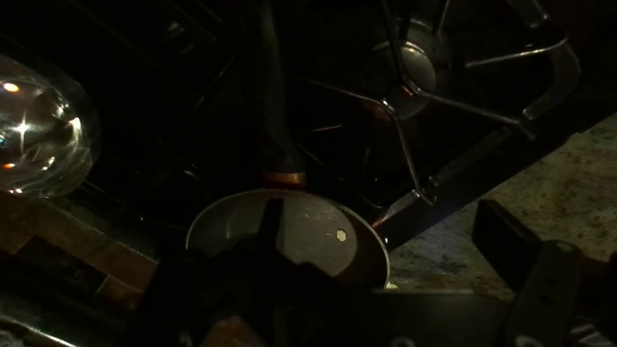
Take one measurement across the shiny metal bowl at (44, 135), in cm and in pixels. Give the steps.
Real size ≈ 10.6 cm
Edge pixels: (49, 66), (49, 195)
Apparent size = 195 − 66 = 129 px
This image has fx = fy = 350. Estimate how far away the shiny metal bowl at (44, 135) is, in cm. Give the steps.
Depth = focal length × real size / apparent size = 350 × 10.6 / 129 = 28.8 cm
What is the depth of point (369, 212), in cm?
39.0
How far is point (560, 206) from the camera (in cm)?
40.5
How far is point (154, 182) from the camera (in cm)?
38.9
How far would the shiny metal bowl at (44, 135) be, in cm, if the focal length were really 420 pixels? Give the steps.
Depth = focal length × real size / apparent size = 420 × 10.6 / 129 = 34.5 cm
